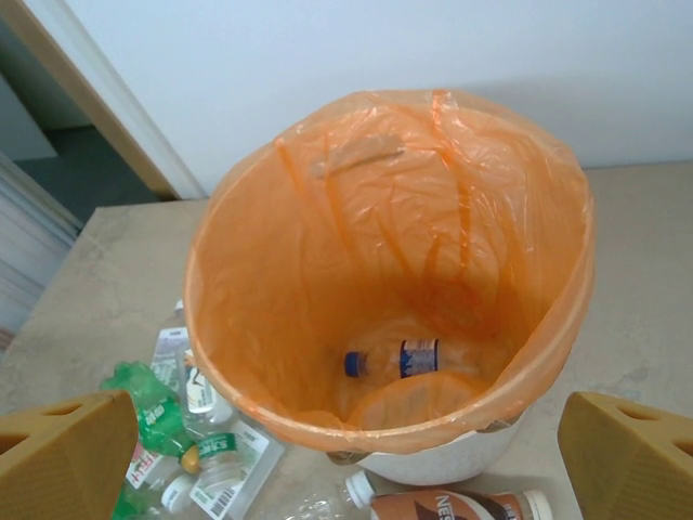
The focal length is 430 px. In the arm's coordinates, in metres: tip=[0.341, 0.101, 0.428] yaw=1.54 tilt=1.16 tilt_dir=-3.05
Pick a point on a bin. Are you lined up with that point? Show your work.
Bin: at (217, 368)
Where the gripper would land if it went straight down: below the image
Offset right in the image ≈ -0.109 m
Offset up in the image ≈ 0.071 m
Image right, in the arm's axes = (cos(yaw), sin(yaw)) = (cos(1.54), sin(1.54)) = (0.031, 1.000)
Image up, in the arm's axes = (-sin(yaw), cos(yaw)) = (-1.000, 0.031)
Move = offset right × image right + offset up × image up = -0.109 × (0.031, 1.000) + 0.071 × (-1.000, 0.031) = (-0.074, -0.107) m
Target = tip + move = (0.341, 0.101) + (-0.074, -0.107) = (0.267, -0.006) m
Distance to move = √((-0.074)² + (-0.107)²) = 0.130 m
Lined up (within 0.02 m)? 0.130 ≥ 0.02, so no
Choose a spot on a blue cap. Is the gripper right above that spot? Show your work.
Blue cap: at (352, 364)
Where the gripper would land if it went straight down: below the image
Offset right in the image ≈ -0.091 m
Offset up in the image ≈ 0.180 m
Image right, in the arm's axes = (cos(yaw), sin(yaw)) = (cos(1.54), sin(1.54)) = (0.031, 1.000)
Image up, in the arm's axes = (-sin(yaw), cos(yaw)) = (-1.000, 0.031)
Move = offset right × image right + offset up × image up = -0.091 × (0.031, 1.000) + 0.180 × (-1.000, 0.031) = (-0.183, -0.085) m
Target = tip + move = (0.341, 0.101) + (-0.183, -0.085) = (0.158, 0.016) m
Distance to move = √((-0.183)² + (-0.085)²) = 0.202 m
Lined up (within 0.02 m)? 0.202 ≥ 0.02, so no
